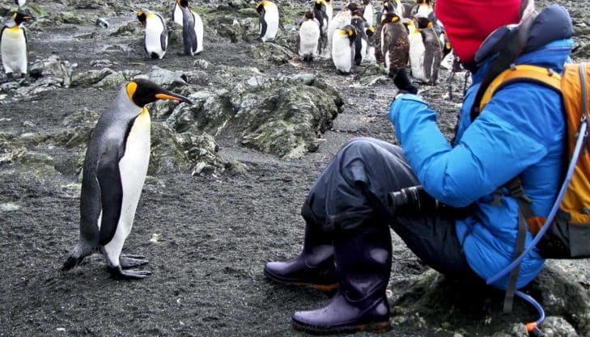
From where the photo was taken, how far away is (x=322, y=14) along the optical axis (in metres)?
16.9

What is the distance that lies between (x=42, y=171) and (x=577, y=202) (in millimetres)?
4512

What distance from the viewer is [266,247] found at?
3557mm

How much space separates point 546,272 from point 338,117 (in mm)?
5310

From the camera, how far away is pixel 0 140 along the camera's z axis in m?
5.81

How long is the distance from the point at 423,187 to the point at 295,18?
18.9 meters

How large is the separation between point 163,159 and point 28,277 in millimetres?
2159

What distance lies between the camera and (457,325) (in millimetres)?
2357

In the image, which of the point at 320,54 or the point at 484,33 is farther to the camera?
the point at 320,54

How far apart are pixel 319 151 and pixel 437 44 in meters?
5.74

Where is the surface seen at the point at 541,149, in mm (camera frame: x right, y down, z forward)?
(779, -59, 1806)

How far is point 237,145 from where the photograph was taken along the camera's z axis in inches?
246

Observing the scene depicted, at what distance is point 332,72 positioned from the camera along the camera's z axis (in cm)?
1213

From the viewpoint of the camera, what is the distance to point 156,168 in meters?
5.17

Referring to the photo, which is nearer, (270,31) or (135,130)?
(135,130)

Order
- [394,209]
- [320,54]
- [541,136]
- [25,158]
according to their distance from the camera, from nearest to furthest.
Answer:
[541,136]
[394,209]
[25,158]
[320,54]

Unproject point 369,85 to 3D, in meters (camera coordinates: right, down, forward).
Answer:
(1.32, -1.48, 10.16)

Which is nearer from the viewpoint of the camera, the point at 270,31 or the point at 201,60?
the point at 201,60

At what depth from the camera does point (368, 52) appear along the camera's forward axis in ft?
49.8

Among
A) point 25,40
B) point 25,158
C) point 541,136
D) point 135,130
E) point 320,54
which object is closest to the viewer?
point 541,136

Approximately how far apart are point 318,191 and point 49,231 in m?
2.33

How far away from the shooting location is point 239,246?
3.57 meters

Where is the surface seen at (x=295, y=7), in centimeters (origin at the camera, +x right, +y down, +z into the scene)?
(3, -657, 2337)
